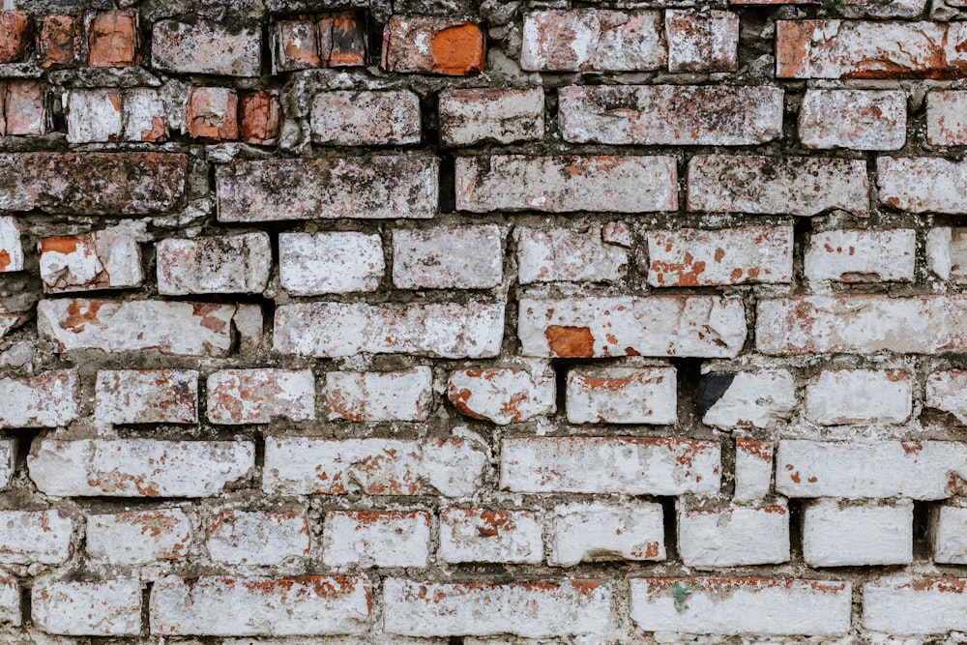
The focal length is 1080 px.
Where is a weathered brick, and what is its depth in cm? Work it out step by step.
Position in the image: (390, 329)
Endpoints: (276, 329), (502, 329)
Span in pixels = 502 − 276 = 226 px
Actual span ≈ 24.8 cm
Depth = focal length × actual span ÷ span in pixels = 1080 × 24.8 ÷ 226 = 118.5 cm
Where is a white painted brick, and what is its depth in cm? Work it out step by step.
Position in the image: (605, 532)
Endpoints: (548, 536), (663, 529)
Span in pixels = √((663 − 548)² + (536 − 529)²) = 115 px
Actual span ≈ 12.7 cm
Depth = focal length × actual span ÷ span in pixels = 1080 × 12.7 ÷ 115 = 119.3 cm
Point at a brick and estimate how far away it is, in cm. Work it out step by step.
Position in the image: (139, 466)
Endpoints: (29, 468), (253, 464)
Span in pixels = √((253 − 29)² + (468 − 464)²) = 224 px
Actual span ≈ 24.9 cm
Depth = focal length × actual span ÷ span in pixels = 1080 × 24.9 ÷ 224 = 120.1 cm
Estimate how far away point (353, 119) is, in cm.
118.5
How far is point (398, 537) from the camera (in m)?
1.194
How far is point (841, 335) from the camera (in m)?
1.177
